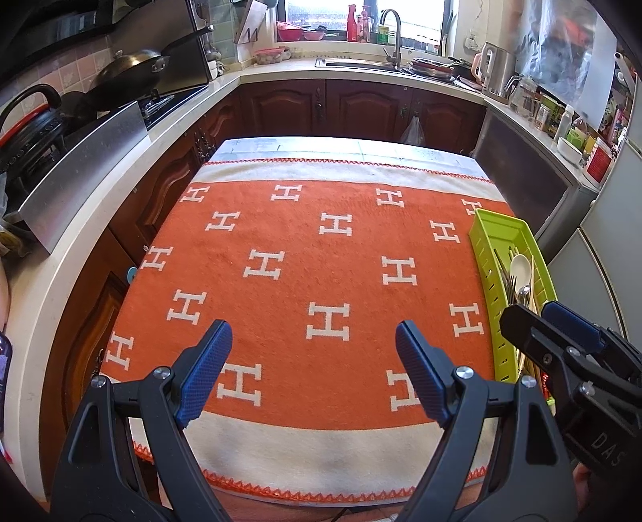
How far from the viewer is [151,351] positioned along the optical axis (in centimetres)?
23.1

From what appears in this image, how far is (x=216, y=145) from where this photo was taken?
71.0 centimetres

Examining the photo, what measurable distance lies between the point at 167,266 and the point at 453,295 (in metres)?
0.39

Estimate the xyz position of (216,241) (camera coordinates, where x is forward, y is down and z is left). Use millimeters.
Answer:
(339, -18, 141)

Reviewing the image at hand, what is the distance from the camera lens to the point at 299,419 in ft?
0.65

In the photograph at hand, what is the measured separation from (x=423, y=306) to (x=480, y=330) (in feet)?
0.28

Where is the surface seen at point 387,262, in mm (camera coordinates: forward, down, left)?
(315, 12, -96)

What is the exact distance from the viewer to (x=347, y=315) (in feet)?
0.88

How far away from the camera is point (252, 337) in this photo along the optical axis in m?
0.25

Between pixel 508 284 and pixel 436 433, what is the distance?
226mm

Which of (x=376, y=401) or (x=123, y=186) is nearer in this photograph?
(x=376, y=401)

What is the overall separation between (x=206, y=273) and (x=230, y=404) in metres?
0.17

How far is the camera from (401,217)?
1.214 ft

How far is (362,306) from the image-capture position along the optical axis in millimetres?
276

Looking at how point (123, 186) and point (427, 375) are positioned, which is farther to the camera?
point (123, 186)

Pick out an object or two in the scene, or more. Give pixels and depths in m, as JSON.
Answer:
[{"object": "lime green utensil tray", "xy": [495, 233], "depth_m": 0.335}, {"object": "white spoon", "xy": [519, 264], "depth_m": 0.276}]

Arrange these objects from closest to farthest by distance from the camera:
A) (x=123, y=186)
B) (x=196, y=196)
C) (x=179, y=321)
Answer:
(x=179, y=321) → (x=123, y=186) → (x=196, y=196)

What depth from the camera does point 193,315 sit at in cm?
26.5
